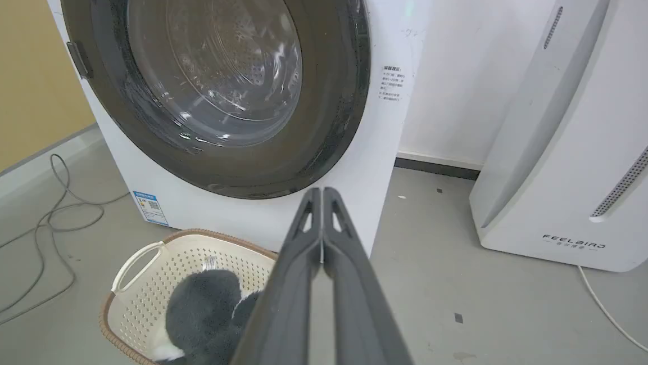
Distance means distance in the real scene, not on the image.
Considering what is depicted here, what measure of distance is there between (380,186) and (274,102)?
0.240 m

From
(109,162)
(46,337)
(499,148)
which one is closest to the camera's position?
(46,337)

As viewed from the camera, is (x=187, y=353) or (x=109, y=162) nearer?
(x=187, y=353)

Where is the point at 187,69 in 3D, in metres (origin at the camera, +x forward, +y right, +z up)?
(0.493, -0.246, 0.205)

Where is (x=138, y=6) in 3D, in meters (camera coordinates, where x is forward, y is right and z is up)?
(0.417, -0.292, 0.277)

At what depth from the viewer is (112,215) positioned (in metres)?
0.804

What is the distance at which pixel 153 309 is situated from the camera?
0.531 m

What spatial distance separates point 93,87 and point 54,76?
72.0cm

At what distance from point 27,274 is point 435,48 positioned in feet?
3.995

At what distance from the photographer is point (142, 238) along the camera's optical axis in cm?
73.8

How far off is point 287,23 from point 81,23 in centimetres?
32.2

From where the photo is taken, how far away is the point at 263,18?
0.404 m

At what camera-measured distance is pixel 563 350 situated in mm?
559

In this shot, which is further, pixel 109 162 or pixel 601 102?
pixel 109 162

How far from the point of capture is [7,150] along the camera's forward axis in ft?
2.703

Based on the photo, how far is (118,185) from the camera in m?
0.911

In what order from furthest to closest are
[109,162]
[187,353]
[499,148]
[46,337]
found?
[109,162], [499,148], [46,337], [187,353]

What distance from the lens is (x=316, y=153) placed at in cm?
43.2

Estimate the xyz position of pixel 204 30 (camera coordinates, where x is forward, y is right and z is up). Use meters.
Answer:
(0.444, -0.195, 0.250)

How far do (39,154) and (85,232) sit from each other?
17.71 inches

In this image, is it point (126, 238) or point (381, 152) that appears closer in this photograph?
point (381, 152)

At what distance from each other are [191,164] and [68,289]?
0.454m

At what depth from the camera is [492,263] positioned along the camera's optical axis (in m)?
0.730
